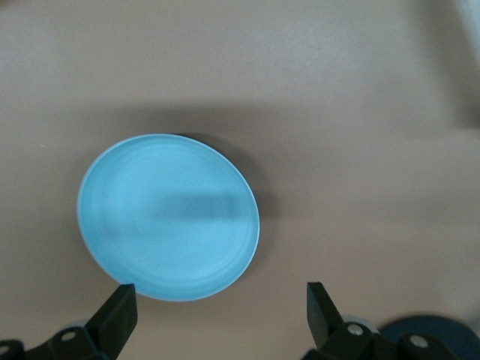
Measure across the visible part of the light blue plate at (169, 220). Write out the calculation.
Actual span ≈ 20.6 cm
Opposite edges: (86, 175), (251, 258)
Span in pixels = √((251 - 86)² + (258 - 175)²) = 185 px
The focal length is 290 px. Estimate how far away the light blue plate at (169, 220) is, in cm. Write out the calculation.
Depth = focal length × actual span / span in pixels = 290 × 20.6 / 185 = 32.3 cm
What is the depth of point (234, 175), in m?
0.31
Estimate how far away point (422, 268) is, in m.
0.34
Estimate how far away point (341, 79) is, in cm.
28.1
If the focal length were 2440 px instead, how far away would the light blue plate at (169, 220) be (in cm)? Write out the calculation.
Depth = focal length × actual span / span in pixels = 2440 × 20.6 / 185 = 271.7 cm
